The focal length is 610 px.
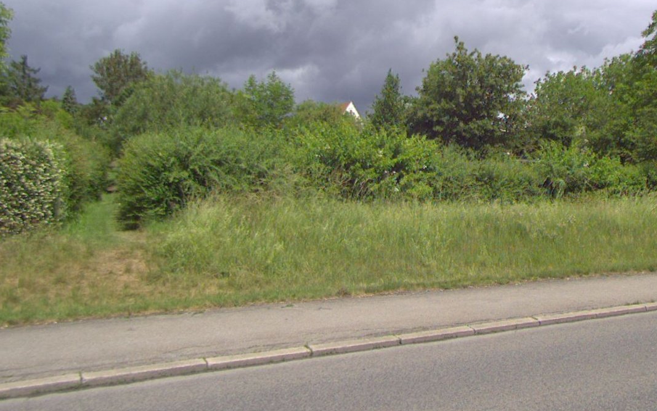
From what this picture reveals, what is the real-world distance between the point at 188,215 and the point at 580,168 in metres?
13.0

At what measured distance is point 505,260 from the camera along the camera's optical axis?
41.5 ft

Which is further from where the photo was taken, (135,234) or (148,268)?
(135,234)

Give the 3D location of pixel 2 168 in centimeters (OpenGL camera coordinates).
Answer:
(-530, 60, -1066)

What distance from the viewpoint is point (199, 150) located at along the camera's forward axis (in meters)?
13.9

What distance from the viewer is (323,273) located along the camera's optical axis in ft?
35.8

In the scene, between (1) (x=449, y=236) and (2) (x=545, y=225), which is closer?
(1) (x=449, y=236)

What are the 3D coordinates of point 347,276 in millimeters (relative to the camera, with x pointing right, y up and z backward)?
(371, -1222, -10983)

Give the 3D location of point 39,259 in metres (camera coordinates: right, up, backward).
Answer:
(-4.55, -0.81, -10.29)

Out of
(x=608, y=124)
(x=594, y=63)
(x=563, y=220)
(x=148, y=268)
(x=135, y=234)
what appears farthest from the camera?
(x=594, y=63)

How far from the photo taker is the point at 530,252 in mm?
13089

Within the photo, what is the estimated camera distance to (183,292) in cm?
959

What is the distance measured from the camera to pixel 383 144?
1763 centimetres

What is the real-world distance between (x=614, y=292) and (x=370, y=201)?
7.07 m

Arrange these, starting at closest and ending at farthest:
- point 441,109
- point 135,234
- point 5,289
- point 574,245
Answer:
1. point 5,289
2. point 135,234
3. point 574,245
4. point 441,109

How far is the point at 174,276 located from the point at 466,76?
2045 centimetres

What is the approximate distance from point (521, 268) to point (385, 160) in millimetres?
6316

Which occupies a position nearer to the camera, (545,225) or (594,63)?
(545,225)

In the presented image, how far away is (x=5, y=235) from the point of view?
10501mm

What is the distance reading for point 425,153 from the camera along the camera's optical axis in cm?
1701

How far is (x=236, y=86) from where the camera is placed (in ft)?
98.5

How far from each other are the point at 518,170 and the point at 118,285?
13.0 metres

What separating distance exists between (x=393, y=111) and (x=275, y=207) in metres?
21.8
